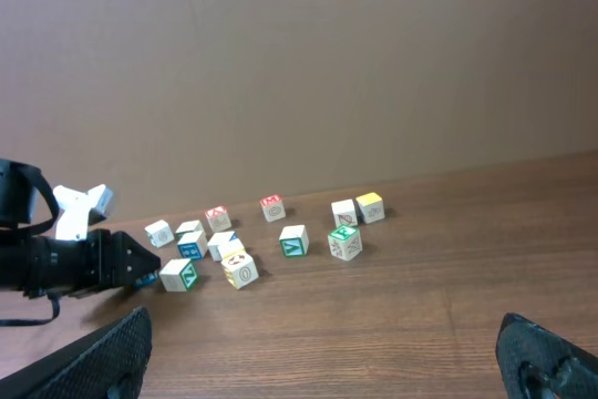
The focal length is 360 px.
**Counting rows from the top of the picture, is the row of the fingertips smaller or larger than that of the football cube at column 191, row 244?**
The row number is larger for the fingertips.

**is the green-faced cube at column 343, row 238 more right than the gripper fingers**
Yes.

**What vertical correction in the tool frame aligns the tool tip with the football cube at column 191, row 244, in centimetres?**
The TCP, moving up or down in the end effector's frame to center on the football cube at column 191, row 244, needs to go 19.5 cm down.

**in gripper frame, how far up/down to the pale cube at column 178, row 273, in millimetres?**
The up/down move of the end effector in its own frame that lines it up with the pale cube at column 178, row 273 is 191 mm down.

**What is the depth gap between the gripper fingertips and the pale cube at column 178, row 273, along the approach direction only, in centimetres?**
Looks like 28.4 cm.

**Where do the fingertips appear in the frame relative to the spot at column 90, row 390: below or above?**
The fingertips appear above the spot at column 90, row 390 in the frame.

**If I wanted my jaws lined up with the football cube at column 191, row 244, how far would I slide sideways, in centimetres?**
About 18.9 cm to the left.

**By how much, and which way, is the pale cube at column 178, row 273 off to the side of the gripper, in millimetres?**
I'd say 178 mm to the left.

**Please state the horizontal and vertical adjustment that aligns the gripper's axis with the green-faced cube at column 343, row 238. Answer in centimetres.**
It's 2.1 cm to the right and 15.1 cm down in the gripper's frame.

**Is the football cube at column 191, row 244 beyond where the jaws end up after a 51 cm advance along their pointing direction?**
No.

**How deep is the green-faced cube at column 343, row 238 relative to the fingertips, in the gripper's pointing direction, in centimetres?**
Roughly 30.0 cm ahead of the tips.

